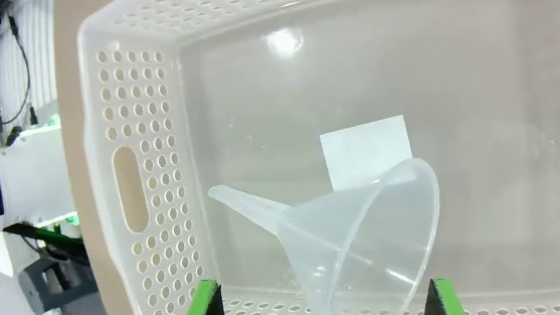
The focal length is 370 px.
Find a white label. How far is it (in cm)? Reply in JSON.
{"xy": [365, 153], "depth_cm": 20.7}
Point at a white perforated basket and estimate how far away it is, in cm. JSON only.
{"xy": [110, 148], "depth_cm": 19.4}
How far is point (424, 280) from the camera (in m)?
0.212
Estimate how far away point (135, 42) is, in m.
0.201
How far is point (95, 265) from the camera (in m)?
0.333
